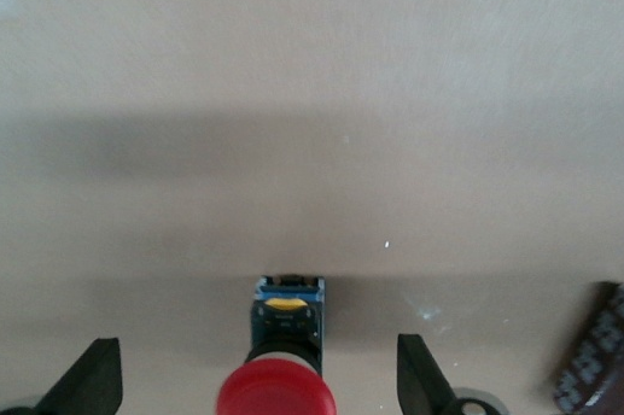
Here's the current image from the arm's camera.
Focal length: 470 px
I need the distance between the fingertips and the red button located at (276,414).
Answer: 2.6 cm
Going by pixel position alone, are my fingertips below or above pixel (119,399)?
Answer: above
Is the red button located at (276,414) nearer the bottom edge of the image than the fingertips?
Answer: yes
